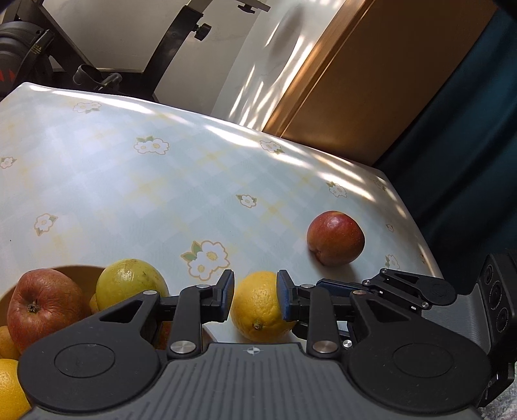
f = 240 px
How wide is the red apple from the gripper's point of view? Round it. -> 6 cm.
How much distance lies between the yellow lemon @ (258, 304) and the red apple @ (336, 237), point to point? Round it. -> 14 cm.
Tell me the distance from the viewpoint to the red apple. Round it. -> 25 cm.
